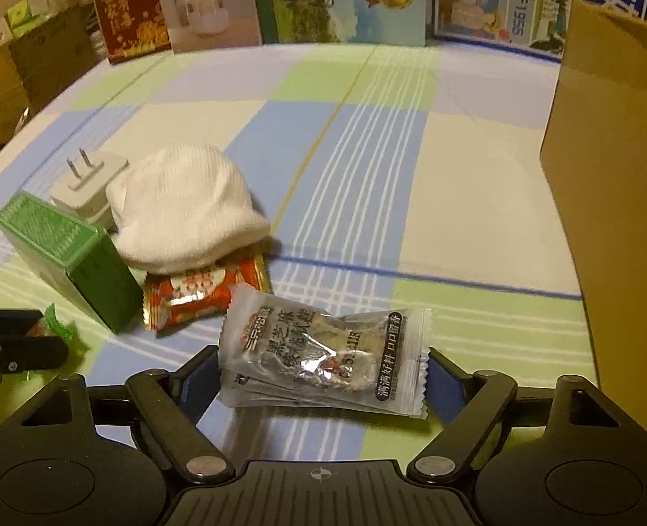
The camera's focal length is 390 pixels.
Which is the more distant of the spot at (607, 405) and the spot at (566, 165)? Answer in a sentence.
Between the spot at (566, 165) and the spot at (607, 405), the one that lies farther from the camera is the spot at (566, 165).

Along the viewing direction, how far away is the spot at (537, 235), in inches? Roughly is fine. Answer in a sentence.
From the viewpoint of this photo, the spot at (537, 235) is 8 inches away.

Identify the one closer to the camera: the spot at (418, 252) or the spot at (438, 378). Answer in a sentence.
Depth-wise, of the spot at (418, 252) and the spot at (438, 378), the nearer is the spot at (438, 378).

Who is nearer to the camera, the spot at (517, 290) or the spot at (366, 419)? Answer in a sentence.
Of the spot at (517, 290) and the spot at (366, 419), nearest the camera position is the spot at (366, 419).

distance the spot at (438, 378) and the spot at (366, 419)
Answer in inches. Roughly is fine. Answer in a sentence.
The 3D distance between the spot at (438, 378) and the spot at (366, 419) comes to 2 inches.

